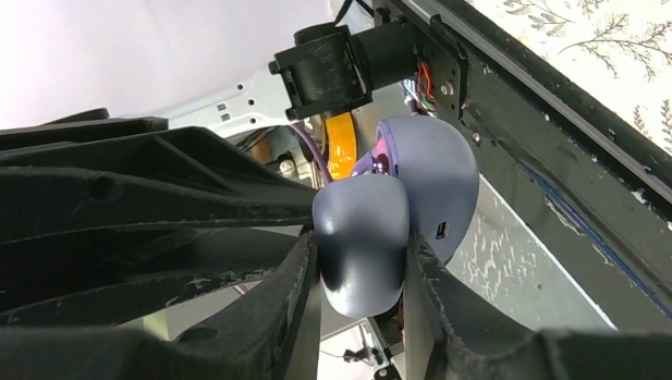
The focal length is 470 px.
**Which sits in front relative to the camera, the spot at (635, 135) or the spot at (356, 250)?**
spot at (356, 250)

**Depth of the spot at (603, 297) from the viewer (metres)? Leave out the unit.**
0.345

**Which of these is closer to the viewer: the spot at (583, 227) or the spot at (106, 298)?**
spot at (106, 298)

